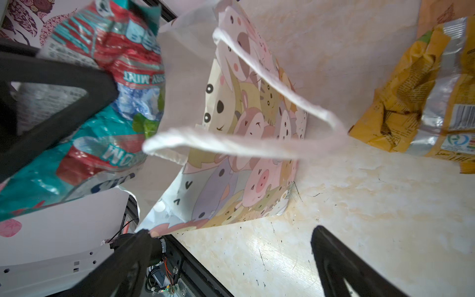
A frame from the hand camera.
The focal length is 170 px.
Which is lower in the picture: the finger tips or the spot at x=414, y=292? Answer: the spot at x=414, y=292
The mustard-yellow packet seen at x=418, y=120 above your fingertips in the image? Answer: yes
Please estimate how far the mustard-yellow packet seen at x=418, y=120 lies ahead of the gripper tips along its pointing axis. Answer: 0.126 meters
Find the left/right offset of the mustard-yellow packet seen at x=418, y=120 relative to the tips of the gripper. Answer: right 0.229 meters
